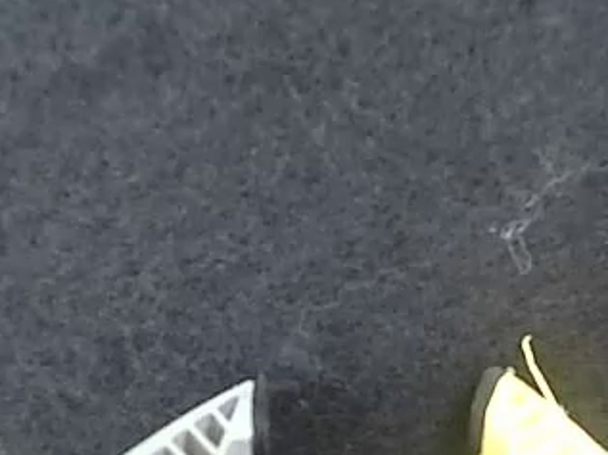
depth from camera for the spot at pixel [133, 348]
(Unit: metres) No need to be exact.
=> 0.13
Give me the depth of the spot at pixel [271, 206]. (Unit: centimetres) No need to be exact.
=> 13
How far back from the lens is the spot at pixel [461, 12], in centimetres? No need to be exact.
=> 12
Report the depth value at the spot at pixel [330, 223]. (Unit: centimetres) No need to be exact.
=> 13
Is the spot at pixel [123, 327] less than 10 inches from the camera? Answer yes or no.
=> Yes
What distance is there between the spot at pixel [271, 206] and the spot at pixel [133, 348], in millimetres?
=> 32
